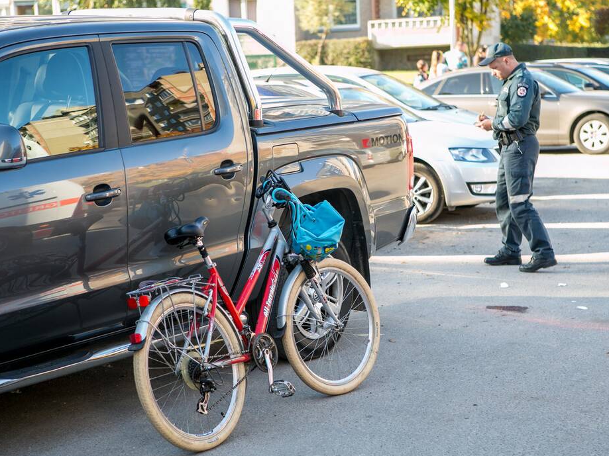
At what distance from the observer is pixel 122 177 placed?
443 centimetres

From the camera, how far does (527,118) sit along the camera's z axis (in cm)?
773

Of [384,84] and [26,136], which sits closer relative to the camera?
[26,136]

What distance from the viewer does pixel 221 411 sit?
458cm

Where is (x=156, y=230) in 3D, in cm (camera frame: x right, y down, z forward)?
(-76, 1, 459)

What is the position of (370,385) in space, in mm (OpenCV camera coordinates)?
(387, 920, 5232)

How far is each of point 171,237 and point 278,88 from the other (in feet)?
9.90

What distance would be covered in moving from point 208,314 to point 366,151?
1988 mm

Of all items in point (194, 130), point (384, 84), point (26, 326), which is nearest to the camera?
point (26, 326)

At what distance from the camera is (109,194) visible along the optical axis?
4346mm

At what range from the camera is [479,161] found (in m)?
9.99

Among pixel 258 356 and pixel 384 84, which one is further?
pixel 384 84

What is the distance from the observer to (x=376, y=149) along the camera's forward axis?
6.05 meters

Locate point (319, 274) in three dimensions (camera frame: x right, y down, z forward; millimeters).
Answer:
(86, 262, 5059)

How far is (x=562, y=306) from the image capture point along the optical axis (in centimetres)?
683

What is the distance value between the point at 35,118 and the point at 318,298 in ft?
6.11

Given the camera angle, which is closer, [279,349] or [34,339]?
[34,339]

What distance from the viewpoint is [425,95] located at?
40.0 ft

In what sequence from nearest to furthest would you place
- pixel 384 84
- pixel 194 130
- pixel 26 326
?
pixel 26 326, pixel 194 130, pixel 384 84

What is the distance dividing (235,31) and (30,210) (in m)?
2.01

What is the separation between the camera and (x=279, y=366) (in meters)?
5.67

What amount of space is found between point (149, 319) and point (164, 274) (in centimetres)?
52

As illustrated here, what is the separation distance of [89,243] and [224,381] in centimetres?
96
